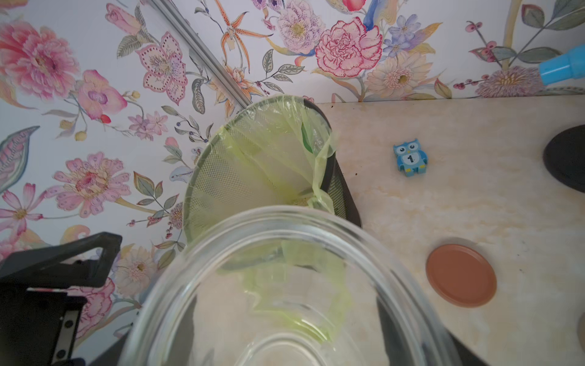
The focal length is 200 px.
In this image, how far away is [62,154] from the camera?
465 millimetres

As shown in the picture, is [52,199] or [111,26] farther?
[111,26]

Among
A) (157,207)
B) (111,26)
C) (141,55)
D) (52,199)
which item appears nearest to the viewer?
(52,199)

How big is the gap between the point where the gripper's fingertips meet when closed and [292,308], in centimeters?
5.9

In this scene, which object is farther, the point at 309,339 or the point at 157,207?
the point at 157,207

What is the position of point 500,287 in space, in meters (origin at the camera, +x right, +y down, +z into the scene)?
(0.309, 0.151, 0.294)

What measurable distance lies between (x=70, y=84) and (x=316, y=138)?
57.8 cm

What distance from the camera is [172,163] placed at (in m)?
0.654

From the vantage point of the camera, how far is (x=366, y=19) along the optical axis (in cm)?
38.6

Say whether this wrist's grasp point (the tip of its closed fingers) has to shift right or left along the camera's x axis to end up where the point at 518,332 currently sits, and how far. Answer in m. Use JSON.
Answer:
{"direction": "right", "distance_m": 0.306}

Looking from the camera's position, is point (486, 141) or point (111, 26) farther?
point (111, 26)

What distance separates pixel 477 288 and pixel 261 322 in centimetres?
34.2

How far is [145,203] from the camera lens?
2.003 feet

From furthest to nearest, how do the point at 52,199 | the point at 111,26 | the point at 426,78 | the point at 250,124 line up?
the point at 111,26 → the point at 52,199 → the point at 426,78 → the point at 250,124

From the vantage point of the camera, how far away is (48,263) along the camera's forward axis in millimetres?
145

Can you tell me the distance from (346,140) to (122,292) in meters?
0.759

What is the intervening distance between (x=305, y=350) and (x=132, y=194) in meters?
0.686

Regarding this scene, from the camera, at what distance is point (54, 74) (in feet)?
1.440

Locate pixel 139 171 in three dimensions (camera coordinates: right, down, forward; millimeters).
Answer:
(-421, -10, 589)

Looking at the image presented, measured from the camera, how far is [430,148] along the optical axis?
42.3 cm

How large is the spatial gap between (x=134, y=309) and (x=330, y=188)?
0.760m

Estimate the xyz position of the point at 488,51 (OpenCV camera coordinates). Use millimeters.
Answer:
(350, -199, 351)

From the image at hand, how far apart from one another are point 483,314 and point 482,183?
19.4 centimetres

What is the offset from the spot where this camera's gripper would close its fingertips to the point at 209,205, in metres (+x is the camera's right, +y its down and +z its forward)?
(-0.116, -0.009, 0.212)

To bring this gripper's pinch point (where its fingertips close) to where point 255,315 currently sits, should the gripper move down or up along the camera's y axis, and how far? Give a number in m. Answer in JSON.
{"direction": "down", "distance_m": 0.022}

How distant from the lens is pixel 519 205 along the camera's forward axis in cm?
32.1

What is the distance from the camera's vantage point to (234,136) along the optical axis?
0.338 m
